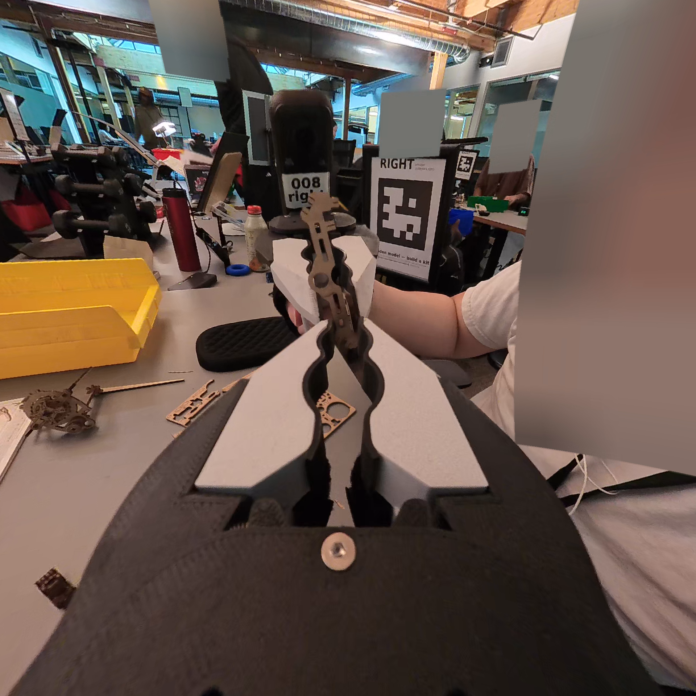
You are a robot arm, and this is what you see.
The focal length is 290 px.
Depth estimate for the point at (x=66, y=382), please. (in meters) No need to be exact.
0.41 m
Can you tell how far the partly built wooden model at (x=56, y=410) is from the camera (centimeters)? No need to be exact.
32 cm
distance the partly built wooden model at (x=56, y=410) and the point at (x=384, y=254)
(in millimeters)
724 mm
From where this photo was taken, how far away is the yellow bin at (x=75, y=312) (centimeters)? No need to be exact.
38 cm
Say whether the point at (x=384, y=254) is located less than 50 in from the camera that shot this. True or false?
true
